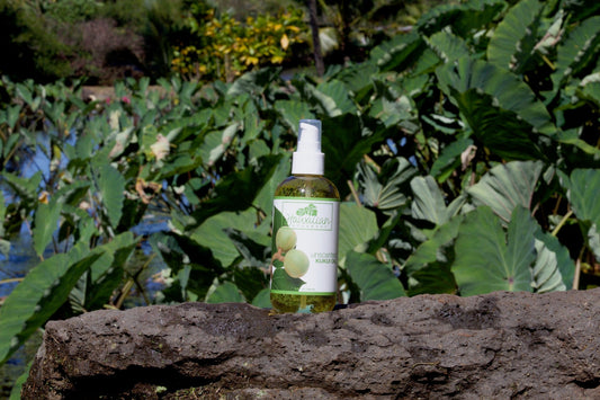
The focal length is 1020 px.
1. how big is the bottle at (304, 230) lengthwise
I need it in millimeters.
roughly 161mm
2. would the bottle at (304, 230) be more than 70mm across
(Y/N)
N
3. What's the bottle cap's width in millimeters?
roughly 25mm
